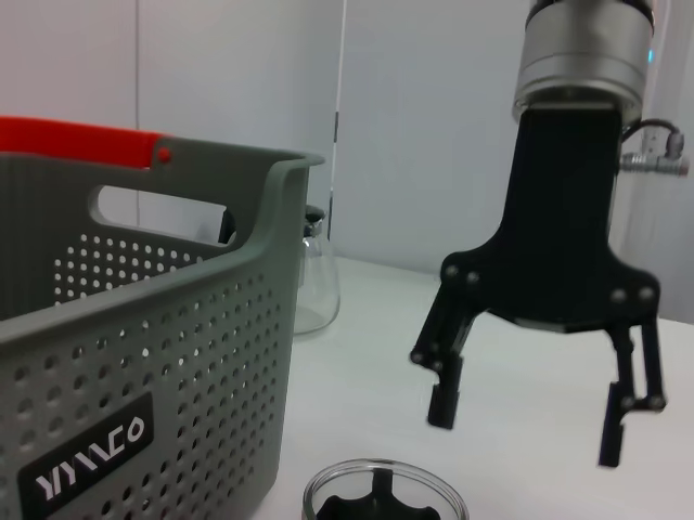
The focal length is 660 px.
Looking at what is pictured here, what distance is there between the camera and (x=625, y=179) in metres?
0.81

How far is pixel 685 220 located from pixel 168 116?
0.60 m

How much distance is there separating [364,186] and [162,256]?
0.53 meters

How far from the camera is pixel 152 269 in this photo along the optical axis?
428mm

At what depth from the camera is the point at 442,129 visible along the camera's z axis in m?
0.87

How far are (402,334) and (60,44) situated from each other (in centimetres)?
39.3

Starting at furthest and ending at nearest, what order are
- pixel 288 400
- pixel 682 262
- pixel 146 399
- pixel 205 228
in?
pixel 682 262 → pixel 205 228 → pixel 288 400 → pixel 146 399

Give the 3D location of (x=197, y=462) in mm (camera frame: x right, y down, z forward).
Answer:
(-60, 84, 282)

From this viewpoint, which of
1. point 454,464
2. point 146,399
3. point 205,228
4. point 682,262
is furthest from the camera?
point 682,262

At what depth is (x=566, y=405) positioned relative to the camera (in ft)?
1.73

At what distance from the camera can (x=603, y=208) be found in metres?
0.29

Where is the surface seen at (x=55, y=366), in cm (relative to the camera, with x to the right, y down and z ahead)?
(-8.5, 3.1, 20.0)

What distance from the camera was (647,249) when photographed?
2.682 feet

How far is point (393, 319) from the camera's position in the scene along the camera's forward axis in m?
0.70

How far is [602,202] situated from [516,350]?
14.44 inches

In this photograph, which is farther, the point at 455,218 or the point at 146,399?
the point at 455,218

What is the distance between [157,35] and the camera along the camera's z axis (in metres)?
0.58

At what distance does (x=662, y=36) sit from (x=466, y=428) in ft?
1.81

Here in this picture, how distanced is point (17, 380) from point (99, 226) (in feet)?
0.86

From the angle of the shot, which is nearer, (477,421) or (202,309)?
(202,309)

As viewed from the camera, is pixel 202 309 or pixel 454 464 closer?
pixel 202 309

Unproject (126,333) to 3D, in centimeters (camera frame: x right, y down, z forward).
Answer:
(-7.2, 2.3, 22.6)

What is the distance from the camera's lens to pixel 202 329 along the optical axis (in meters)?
0.27
